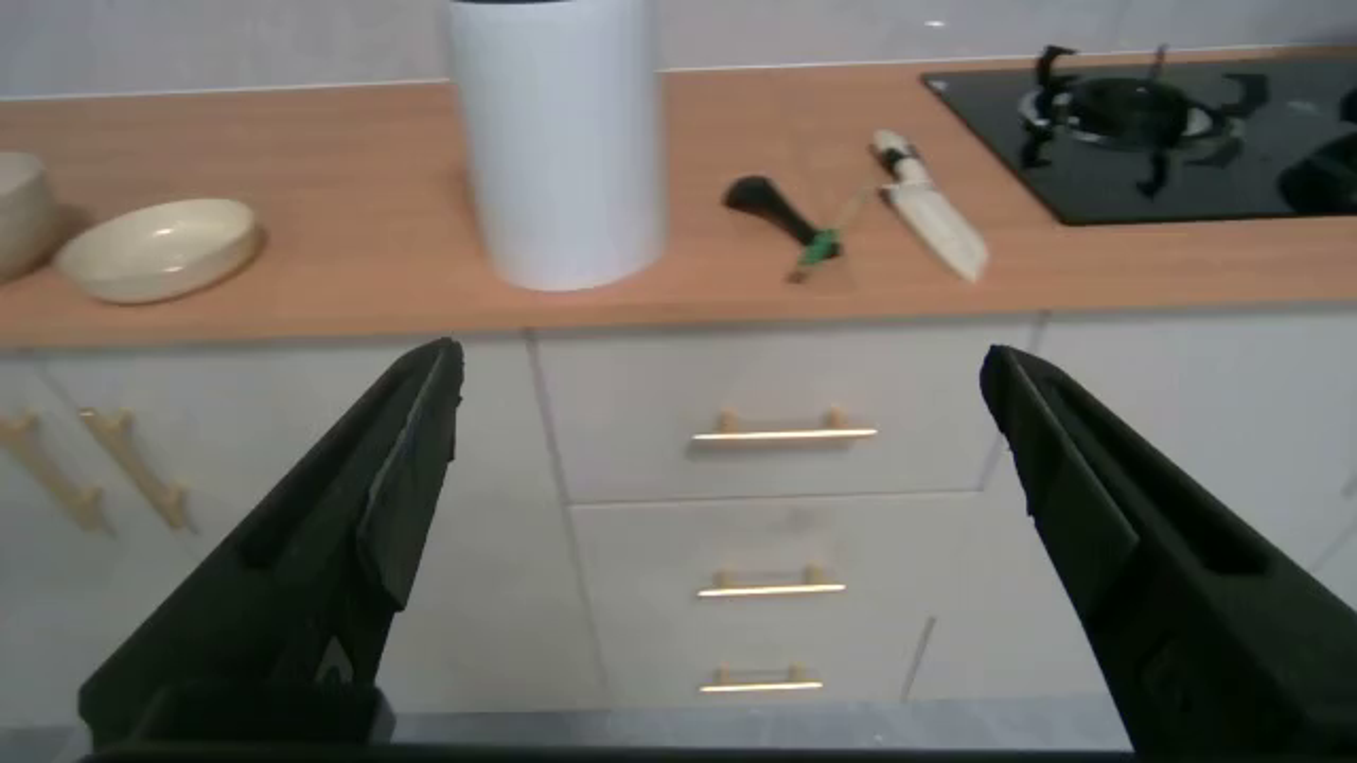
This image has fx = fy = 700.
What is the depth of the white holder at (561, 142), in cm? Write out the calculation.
Real size ≈ 11.7 cm
Edge pixels: (466, 149), (661, 136)
Size in pixels = √((661 - 466)² + (149 - 136)²) = 195 px
Depth = focal length × real size / size in pixels = 700 × 11.7 / 195 = 42.0 cm
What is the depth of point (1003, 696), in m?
0.823
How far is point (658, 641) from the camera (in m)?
0.703
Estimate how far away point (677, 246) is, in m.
0.482
